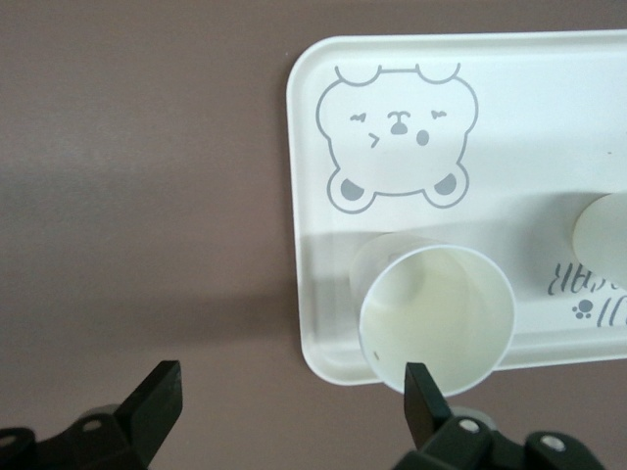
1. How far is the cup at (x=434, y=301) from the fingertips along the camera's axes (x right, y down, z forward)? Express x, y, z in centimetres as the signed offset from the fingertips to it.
(9.2, -2.0, 9.7)
